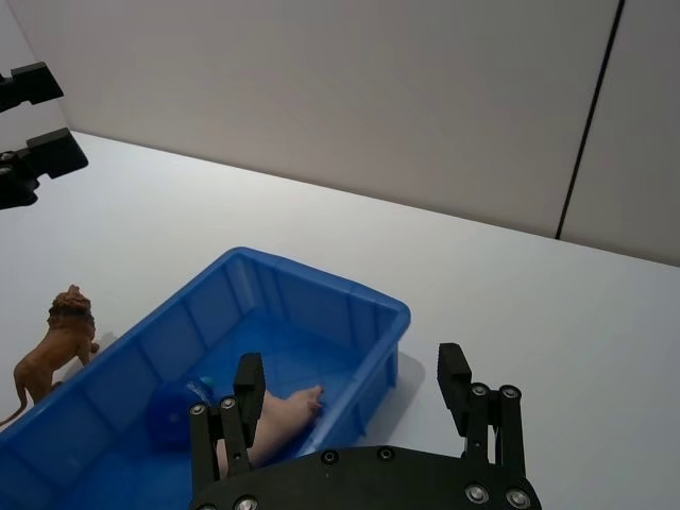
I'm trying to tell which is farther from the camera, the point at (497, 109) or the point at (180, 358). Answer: the point at (497, 109)
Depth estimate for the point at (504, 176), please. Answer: 45.2 cm
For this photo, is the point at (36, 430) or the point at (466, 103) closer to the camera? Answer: the point at (36, 430)
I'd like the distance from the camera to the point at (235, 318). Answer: 39.5 cm
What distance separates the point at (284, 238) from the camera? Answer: 51.1 cm
